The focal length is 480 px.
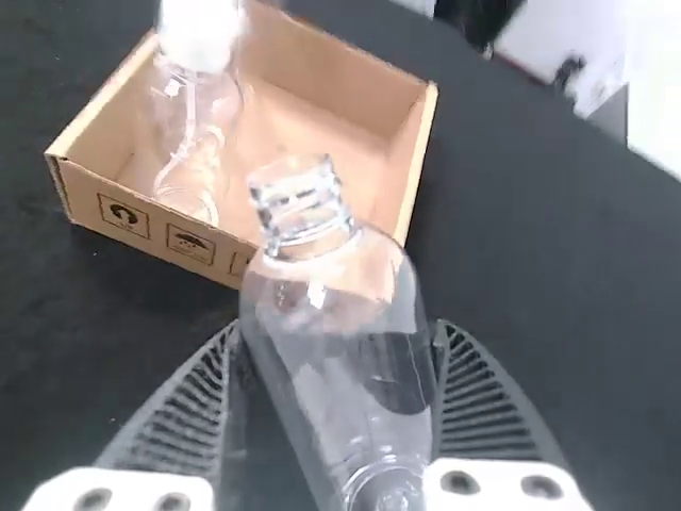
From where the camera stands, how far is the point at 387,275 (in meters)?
0.107

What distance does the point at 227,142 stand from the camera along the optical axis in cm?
27.6

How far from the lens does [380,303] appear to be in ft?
0.345

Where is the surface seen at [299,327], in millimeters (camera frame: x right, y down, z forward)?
(-7, 17, 103)

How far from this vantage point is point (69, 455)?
0.189 metres

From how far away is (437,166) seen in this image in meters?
0.323

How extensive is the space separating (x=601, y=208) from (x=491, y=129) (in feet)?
0.324

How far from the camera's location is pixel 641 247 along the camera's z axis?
0.347 m

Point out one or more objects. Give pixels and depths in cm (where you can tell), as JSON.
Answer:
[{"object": "box", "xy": [410, 129], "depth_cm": 28.2}, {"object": "clear uncapped bottle", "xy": [329, 319]}]

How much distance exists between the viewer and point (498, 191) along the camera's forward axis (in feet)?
1.083

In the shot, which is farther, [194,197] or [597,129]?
[597,129]

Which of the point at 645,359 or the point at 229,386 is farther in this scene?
the point at 645,359

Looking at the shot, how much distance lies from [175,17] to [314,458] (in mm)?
137

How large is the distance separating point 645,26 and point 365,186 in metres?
0.993

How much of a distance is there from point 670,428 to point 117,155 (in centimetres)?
34.2

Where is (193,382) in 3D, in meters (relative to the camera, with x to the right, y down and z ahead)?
(-0.030, 0.028, 0.103)

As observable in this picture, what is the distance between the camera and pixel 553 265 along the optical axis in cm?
31.4

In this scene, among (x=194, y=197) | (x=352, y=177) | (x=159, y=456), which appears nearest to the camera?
(x=159, y=456)
